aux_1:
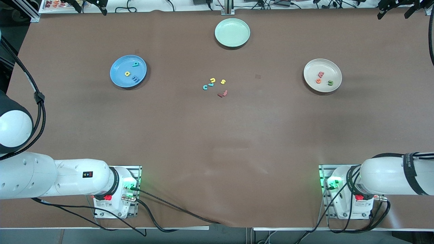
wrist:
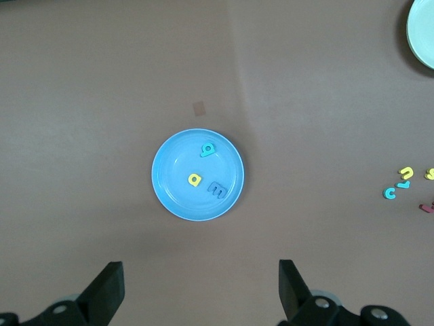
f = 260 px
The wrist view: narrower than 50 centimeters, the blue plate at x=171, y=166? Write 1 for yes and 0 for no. 1
